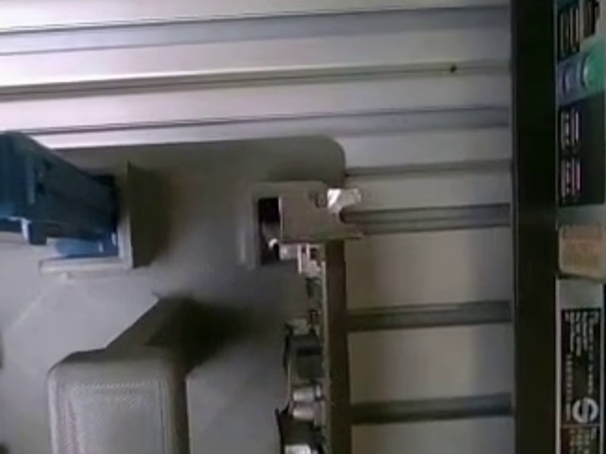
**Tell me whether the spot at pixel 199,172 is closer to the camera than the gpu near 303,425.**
no

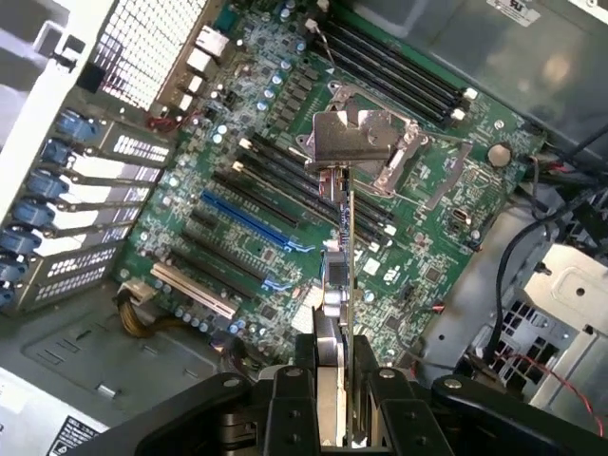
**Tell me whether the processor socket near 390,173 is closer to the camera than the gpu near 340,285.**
no

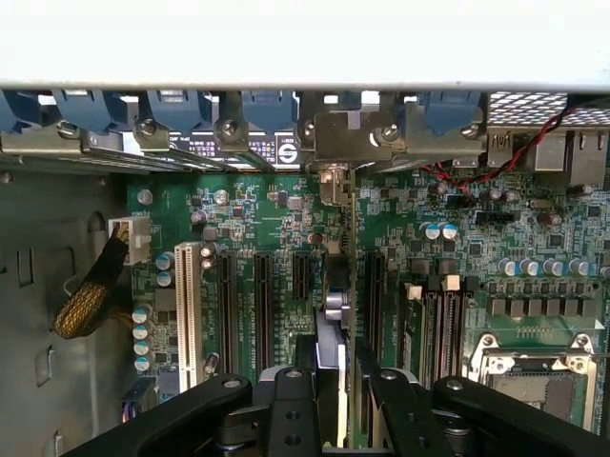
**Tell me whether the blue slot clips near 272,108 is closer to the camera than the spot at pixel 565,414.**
yes

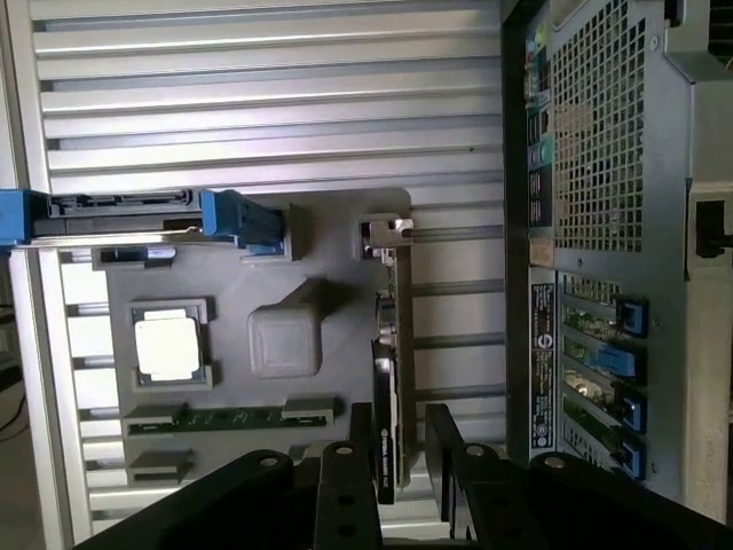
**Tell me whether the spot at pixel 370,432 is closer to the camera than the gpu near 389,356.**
yes

